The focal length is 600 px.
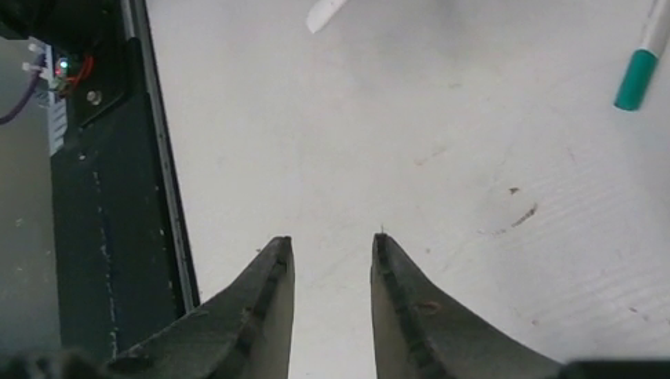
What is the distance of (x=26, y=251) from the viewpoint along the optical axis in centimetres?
56.2

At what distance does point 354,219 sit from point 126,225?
218mm

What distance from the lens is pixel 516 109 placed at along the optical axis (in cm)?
34.4

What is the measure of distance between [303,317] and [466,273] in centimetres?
11.1

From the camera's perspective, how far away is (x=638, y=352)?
28.6cm

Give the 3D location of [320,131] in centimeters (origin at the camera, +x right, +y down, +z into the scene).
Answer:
(-1.0, -4.0, 41.5)

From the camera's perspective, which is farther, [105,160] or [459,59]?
[105,160]

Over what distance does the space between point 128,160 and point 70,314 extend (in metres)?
0.14

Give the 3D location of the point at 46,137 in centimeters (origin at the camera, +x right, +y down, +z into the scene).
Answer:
(-29.0, -5.3, 59.6)

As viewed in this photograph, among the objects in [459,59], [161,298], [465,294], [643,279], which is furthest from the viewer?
[161,298]

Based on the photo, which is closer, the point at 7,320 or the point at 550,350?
the point at 550,350

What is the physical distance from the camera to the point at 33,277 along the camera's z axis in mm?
546

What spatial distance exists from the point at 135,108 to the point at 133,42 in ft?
0.23

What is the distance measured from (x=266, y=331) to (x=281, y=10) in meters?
0.41

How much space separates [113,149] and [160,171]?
65 mm

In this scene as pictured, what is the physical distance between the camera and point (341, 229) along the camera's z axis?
15.19 inches

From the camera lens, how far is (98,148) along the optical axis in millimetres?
539

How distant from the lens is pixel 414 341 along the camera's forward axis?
3.25 inches

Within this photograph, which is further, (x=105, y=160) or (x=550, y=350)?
(x=105, y=160)

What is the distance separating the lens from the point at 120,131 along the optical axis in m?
0.53

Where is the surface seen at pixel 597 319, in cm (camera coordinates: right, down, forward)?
(13.0, 6.4, 29.5)

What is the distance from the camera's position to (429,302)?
0.10 meters

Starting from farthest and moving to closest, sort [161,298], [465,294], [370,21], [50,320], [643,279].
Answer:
[50,320], [161,298], [370,21], [465,294], [643,279]
